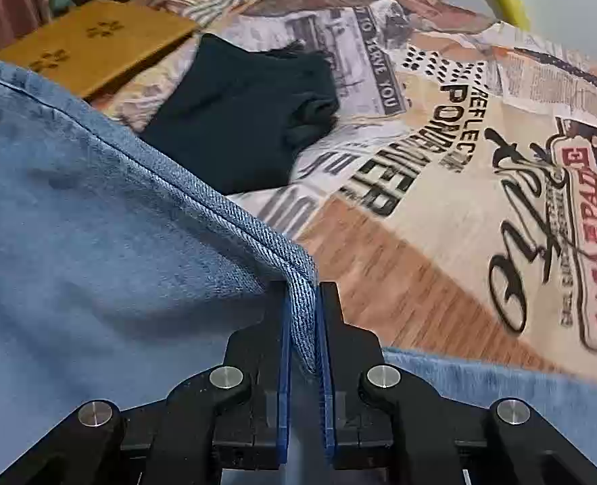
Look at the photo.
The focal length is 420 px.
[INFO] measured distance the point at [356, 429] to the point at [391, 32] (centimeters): 59.3
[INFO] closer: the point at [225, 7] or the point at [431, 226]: point at [431, 226]
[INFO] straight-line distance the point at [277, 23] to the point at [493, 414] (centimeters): 64.6
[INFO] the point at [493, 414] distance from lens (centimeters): 6.9
